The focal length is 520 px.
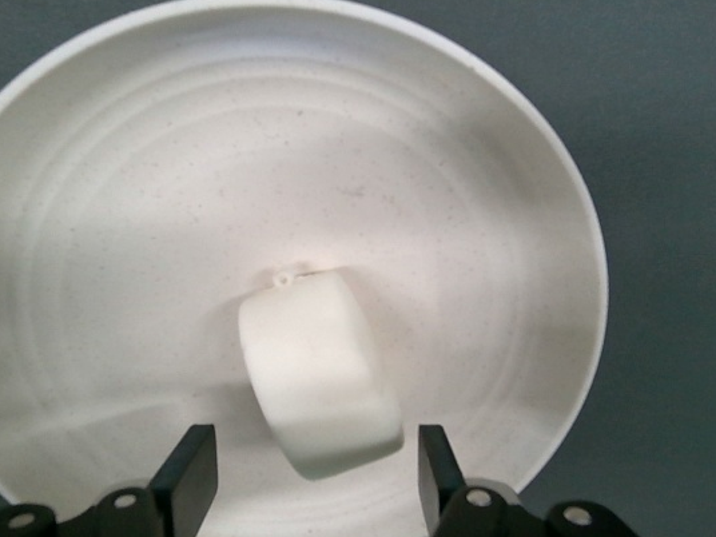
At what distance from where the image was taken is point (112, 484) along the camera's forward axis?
187 mm

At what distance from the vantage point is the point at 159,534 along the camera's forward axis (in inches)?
3.95

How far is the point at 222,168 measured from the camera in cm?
15.4

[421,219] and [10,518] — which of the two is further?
[421,219]

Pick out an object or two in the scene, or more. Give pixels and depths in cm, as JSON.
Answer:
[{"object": "smooth matte bun", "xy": [317, 386], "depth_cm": 14.0}, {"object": "round speckled plate", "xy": [83, 219], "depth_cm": 15.3}]

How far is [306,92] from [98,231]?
76 mm

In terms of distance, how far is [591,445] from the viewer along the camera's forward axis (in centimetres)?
22.0

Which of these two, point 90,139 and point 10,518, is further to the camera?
point 90,139

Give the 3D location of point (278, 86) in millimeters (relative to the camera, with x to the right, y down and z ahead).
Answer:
(-22, -51, 145)

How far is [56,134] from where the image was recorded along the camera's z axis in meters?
0.13

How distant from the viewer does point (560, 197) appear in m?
0.15

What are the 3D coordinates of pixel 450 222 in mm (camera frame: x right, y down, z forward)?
(30, -15, 167)

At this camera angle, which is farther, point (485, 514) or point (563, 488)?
point (563, 488)

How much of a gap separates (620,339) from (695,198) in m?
0.06

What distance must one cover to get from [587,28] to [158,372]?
176 millimetres

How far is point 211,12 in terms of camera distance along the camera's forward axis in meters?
0.12

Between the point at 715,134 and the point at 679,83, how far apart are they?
0.077ft

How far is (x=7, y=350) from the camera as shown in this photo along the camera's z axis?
159 mm
